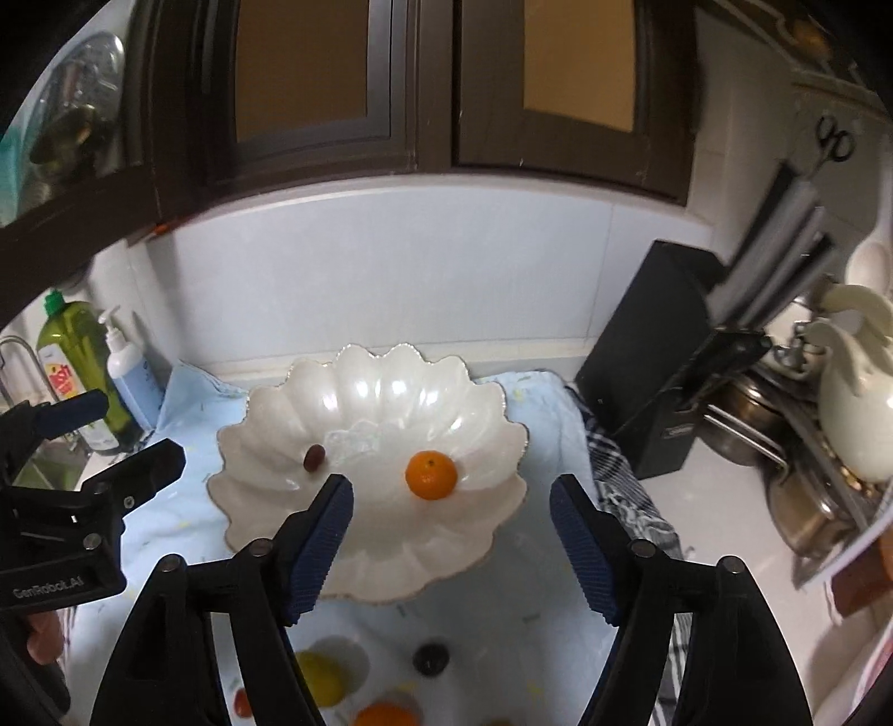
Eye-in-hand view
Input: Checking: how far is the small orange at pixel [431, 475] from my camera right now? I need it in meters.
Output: Depth: 0.293 m.
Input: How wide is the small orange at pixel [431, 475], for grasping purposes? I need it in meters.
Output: Maybe 0.046 m.
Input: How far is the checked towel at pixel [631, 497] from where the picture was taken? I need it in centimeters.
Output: Its depth is about 30.4 cm.
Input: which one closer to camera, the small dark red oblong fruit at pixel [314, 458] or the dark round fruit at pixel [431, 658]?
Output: Pretty sure it's the dark round fruit.
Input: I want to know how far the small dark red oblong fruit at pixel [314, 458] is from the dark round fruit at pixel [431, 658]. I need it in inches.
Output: The distance is about 8.7 in.
